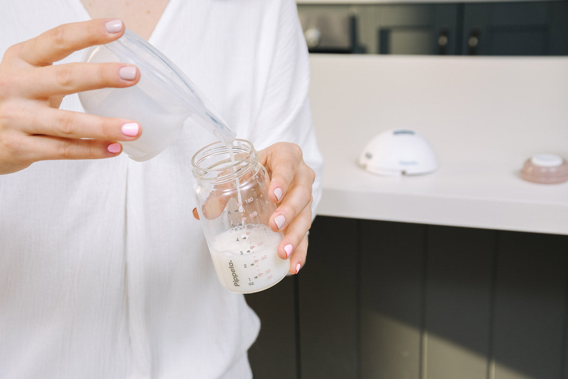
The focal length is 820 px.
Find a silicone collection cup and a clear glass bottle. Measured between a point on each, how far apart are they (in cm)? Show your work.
Silicone collection cup: at (150, 97), depth ~ 50.9 cm
Clear glass bottle: at (238, 216), depth ~ 59.7 cm
Difference in the image plane ~ 9.1 cm
Depth difference = 59.7 - 50.9 = 8.8 cm
Distance = sqrt(difference in the image plane**2 + depth difference**2) = sqrt(9.1**2 + 8.8**2) = 12.7 cm
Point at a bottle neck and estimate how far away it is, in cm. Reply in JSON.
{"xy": [224, 161], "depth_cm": 59.5}
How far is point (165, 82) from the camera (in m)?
0.505
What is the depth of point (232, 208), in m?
0.597
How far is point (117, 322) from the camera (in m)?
0.658
